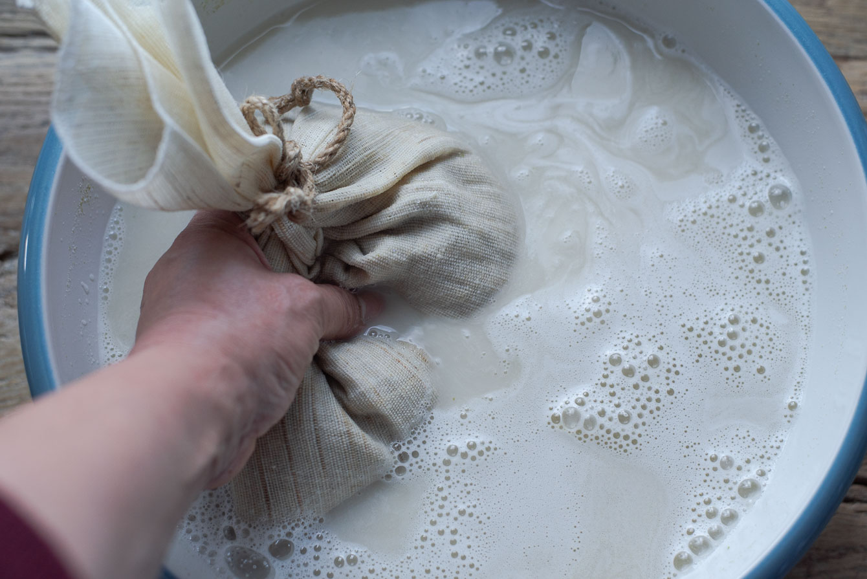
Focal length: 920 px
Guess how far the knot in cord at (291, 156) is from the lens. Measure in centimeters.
41.6
